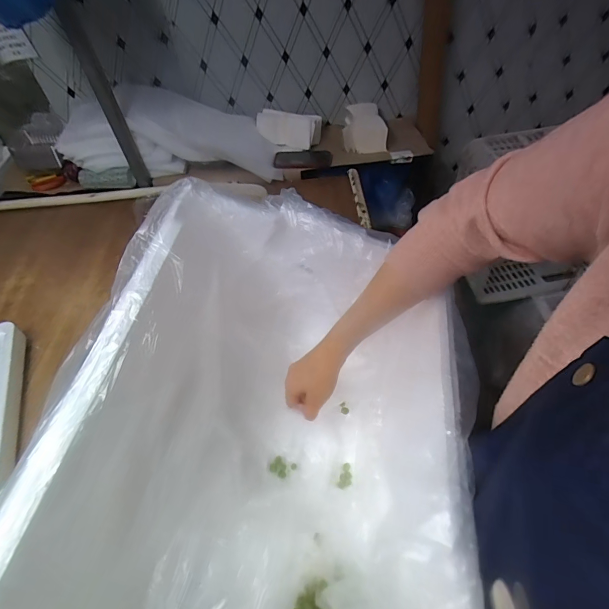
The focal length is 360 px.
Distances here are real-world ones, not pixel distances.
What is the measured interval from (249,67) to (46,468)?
108.5cm

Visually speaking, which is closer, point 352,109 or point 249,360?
point 249,360

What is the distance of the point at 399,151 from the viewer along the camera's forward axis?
1.085 m

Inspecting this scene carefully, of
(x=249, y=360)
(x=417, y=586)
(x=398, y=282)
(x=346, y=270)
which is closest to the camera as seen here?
(x=417, y=586)

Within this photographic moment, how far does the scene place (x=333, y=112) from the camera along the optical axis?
115.1 cm

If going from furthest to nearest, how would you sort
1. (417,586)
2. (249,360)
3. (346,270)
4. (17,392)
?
(17,392)
(249,360)
(346,270)
(417,586)

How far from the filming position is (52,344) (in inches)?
28.74

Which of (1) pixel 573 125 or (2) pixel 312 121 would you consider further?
(2) pixel 312 121

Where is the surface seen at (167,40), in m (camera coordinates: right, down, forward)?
(-0.356, -0.683, 0.943)

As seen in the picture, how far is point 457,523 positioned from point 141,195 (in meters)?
1.013

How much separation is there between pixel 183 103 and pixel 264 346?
838 mm

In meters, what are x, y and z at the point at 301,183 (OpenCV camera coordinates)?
(-0.008, -0.345, 1.034)

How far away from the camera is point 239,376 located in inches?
20.53

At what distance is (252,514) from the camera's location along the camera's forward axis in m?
0.403

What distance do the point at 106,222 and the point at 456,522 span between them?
1.007m

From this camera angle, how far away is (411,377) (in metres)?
0.419

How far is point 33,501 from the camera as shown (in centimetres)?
23.9

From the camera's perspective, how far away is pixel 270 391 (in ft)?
1.758

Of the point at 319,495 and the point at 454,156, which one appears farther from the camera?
the point at 454,156

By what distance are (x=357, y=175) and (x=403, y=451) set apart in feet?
2.683

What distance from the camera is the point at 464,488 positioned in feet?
1.018

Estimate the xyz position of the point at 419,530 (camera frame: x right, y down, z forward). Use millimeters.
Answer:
(97, 190, 306)

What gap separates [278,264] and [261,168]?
0.596 m
